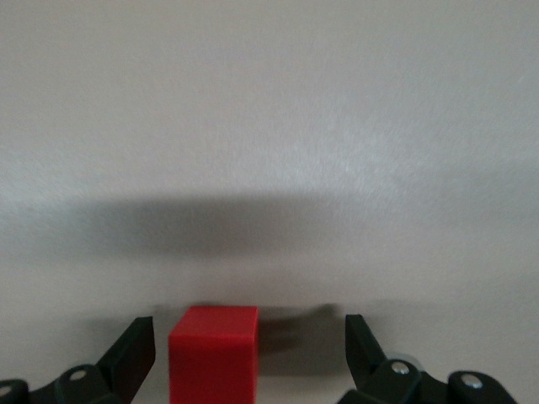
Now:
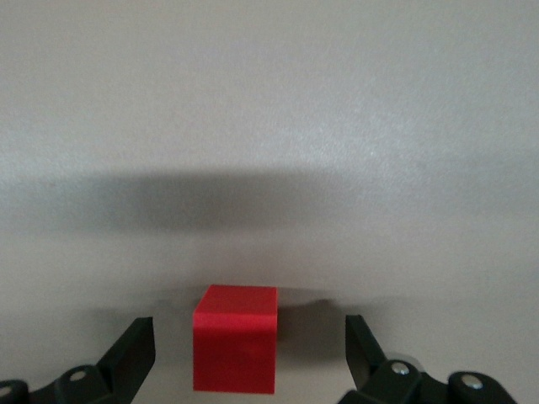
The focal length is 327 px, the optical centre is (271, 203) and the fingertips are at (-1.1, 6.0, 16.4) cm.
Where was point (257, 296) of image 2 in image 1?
[236, 316]
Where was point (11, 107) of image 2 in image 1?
out of view
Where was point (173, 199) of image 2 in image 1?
[162, 224]
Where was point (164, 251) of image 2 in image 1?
[157, 273]
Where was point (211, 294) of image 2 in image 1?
[190, 314]
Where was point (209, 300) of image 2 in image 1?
[186, 320]
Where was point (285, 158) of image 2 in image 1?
[262, 178]
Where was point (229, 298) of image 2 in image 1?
[210, 316]
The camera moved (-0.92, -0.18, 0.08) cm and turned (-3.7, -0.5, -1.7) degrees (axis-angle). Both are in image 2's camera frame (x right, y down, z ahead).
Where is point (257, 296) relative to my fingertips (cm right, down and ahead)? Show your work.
In image 1: (236, 316)
Lens distortion: small
With the camera's turn undone = (236, 316) rotated by (3.7, 0.5, 1.7) degrees = (237, 292)
Disparity in x = 237 - 257 = -20 px
Pixels from centre = 237 - 271 = -34 px
Depth = (focal length * move right - pixels from centre * move ahead) / disparity = (327 * (-0.92) - (-34) * 0.08) / (-20) = (-300.84 - (-2.72)) / (-20) = -298.12 / (-20) = 14.9 cm
Right of the camera = (x - centre x) * depth / focal length = (257 - 271) * 14.9 / 327 = -0.6 cm
Down from the camera = (y - centre y) * depth / focal length = (296 - 203) * 14.9 / 327 = 4.2 cm
From the fingertips = (right, down, depth) - fingertips = (-0.6, 4.2, 14.9) - (-1.1, 6.0, 16.4) = (0.5, -1.8, -1.5) cm
Is that point where the fingertips would close? no
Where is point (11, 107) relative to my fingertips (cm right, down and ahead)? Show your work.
In image 1: out of view, so can't triangulate
Estimated depth ≈ 15.5 cm
Right of the camera ≈ -12.5 cm
Down from the camera ≈ -4.6 cm
From the fingertips = (right, down, depth) - fingertips = (-12.5, -4.6, 15.5) - (-1.1, 6.0, 16.4) = (-11.4, -10.6, -0.9) cm
Is that point where the fingertips would close? no
